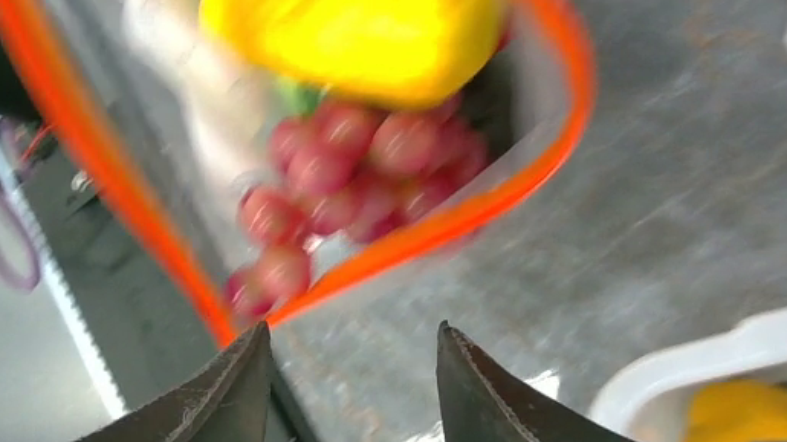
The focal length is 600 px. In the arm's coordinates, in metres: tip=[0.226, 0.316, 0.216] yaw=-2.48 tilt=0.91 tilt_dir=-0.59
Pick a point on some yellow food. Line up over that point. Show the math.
Yellow food: pixel (388, 22)
Going straight down, the gripper lands at: (487, 291)
Offset right in the image ≈ 0.008 m, ignoring height (the point only appears left of the landing spot because of the viewpoint)
Offset up in the image ≈ 0.081 m
Image right, in the arm's axes = (cos(yaw), sin(yaw)) = (cos(-2.48), sin(-2.48)) = (-0.789, -0.614)
Image up, in the arm's axes = (-sin(yaw), cos(yaw)) = (0.614, -0.789)
Move = offset right × image right + offset up × image up = 0.008 × (-0.789, -0.614) + 0.081 × (0.614, -0.789) = (0.043, -0.069) m
New position = tip + move = (0.226, 0.316) + (0.043, -0.069) = (0.269, 0.247) m
Distance to move = √(0.043² + (-0.069)²) = 0.081 m
Already lined up (within 0.02 m)? 0.081 ≥ 0.02, so no
